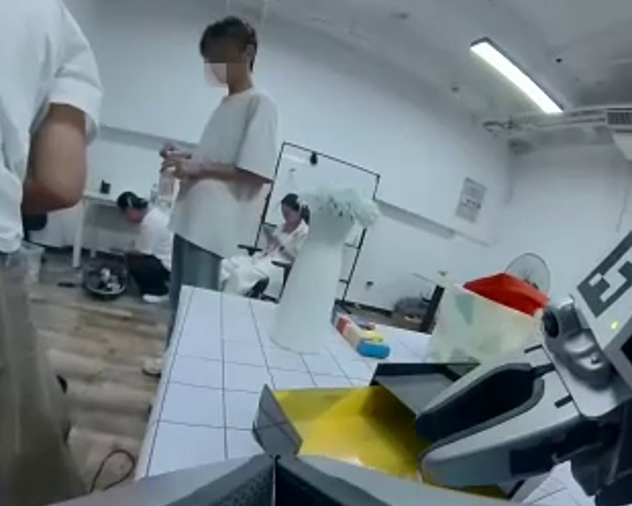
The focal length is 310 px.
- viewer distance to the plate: plate not found
- pixel column 49, row 66-pixel column 502, row 64 closer to camera: pixel column 49, row 66
- depth at the yellow container: 33 centimeters
- nearest to cam (pixel column 384, row 174|pixel column 213, row 192): pixel column 213, row 192
